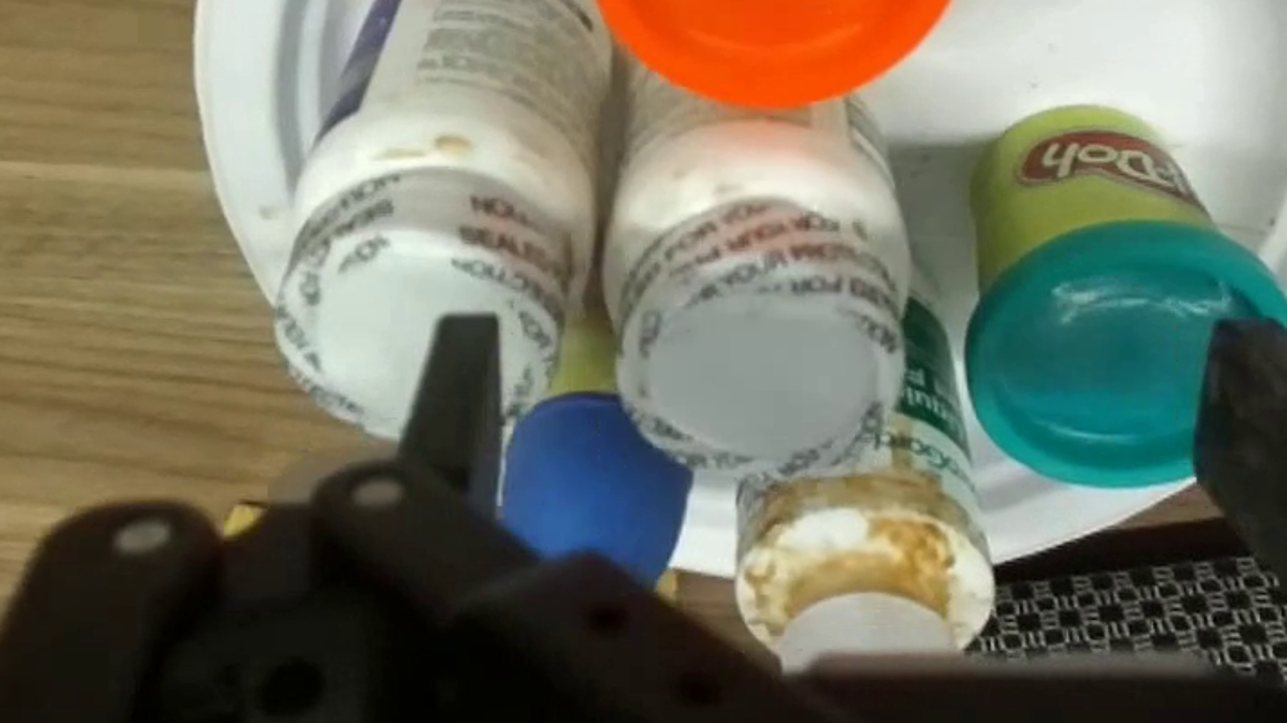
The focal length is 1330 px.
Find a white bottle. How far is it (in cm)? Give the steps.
Location: (443, 188)
Opposite edges: (307, 165), (594, 213)
Span in pixels = sqrt((594 - 307)**2 + (213 - 165)**2) = 291 px
True span ~ 4.1 cm
Distance from the camera = focal length * true span / span in pixels = 1330 * 4.1 / 291 = 18.7 cm
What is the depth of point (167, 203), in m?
0.279
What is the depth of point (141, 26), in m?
0.255
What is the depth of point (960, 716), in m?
0.091
